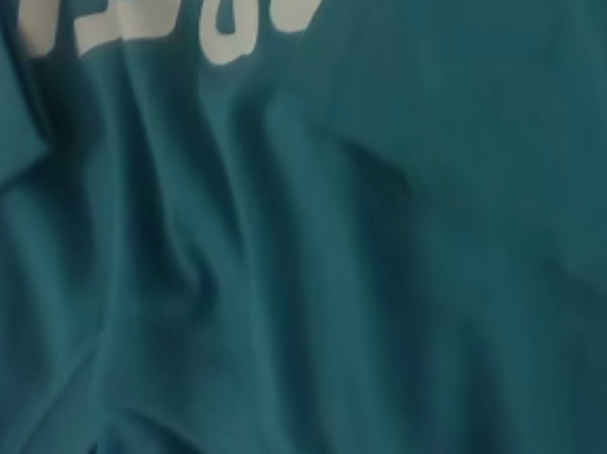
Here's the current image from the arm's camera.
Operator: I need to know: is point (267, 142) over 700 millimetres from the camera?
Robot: nope
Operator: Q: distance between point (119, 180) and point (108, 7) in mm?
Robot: 58 millimetres
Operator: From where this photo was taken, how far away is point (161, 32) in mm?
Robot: 389 millimetres
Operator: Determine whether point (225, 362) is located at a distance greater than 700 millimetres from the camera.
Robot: nope
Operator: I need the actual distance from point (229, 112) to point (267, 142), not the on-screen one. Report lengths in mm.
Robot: 18 millimetres
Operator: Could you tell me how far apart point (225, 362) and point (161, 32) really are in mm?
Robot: 102 millimetres
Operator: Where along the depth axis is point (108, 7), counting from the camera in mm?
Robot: 410 millimetres
